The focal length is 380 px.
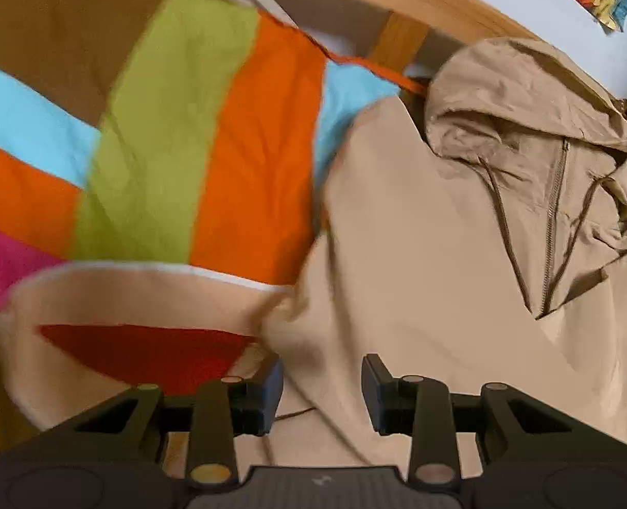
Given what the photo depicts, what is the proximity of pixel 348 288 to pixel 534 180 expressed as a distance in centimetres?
23.4

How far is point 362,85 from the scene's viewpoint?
1.112ft

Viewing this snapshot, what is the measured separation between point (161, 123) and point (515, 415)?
236 mm

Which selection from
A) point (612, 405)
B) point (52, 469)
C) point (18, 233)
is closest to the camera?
point (52, 469)

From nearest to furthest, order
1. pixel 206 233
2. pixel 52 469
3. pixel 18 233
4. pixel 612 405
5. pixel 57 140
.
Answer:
pixel 52 469
pixel 18 233
pixel 57 140
pixel 206 233
pixel 612 405

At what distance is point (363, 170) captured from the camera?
27.1 cm

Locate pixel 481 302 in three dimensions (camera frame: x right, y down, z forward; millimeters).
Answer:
(132, 38, 279)

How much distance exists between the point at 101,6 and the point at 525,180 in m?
0.382

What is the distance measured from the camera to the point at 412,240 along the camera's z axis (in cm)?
27.2

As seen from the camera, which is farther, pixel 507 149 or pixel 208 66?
pixel 507 149

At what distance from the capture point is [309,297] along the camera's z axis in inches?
8.74

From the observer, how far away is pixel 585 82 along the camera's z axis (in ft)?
1.090

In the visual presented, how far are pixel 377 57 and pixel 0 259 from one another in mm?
397

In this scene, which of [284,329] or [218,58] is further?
[218,58]

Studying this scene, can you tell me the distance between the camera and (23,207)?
14.9cm

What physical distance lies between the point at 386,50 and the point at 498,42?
12.5cm

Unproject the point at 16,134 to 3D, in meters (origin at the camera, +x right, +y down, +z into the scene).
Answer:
(-0.155, -0.064, 0.147)

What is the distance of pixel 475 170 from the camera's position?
1.070 ft

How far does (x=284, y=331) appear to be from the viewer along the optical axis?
208 mm

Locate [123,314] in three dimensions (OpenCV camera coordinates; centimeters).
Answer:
(-10.0, 3.1, 18.2)

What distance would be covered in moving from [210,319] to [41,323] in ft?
0.310

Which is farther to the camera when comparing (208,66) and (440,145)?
(440,145)

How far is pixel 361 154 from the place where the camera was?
0.895ft
